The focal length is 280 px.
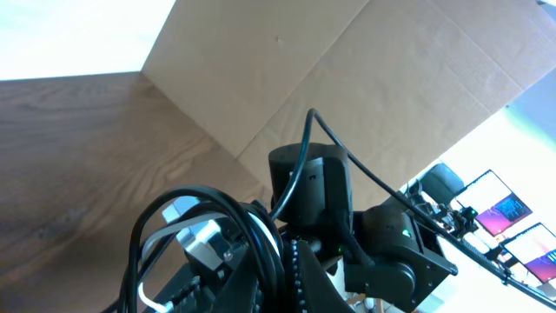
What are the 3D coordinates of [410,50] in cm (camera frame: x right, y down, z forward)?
(31.4, -25.5, 67.6)

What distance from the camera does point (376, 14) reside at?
66.8 centimetres

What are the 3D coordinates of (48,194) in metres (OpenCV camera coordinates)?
(-0.377, 0.061, 0.453)

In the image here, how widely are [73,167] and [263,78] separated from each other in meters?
0.49

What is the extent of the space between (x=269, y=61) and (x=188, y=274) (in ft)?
2.17

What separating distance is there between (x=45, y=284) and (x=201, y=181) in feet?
1.26

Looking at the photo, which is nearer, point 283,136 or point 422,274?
point 422,274

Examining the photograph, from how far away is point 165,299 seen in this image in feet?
0.66

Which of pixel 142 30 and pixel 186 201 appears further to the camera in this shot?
pixel 142 30

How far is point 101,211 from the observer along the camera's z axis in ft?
1.61

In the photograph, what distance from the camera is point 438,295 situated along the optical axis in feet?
0.78

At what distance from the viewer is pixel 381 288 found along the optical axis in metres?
0.23

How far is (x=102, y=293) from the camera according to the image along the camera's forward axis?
0.41 metres

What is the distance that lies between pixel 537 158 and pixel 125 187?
12.820ft

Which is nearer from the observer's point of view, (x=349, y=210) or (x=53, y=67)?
(x=349, y=210)

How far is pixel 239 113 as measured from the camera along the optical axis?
849mm

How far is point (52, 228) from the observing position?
1.390 ft
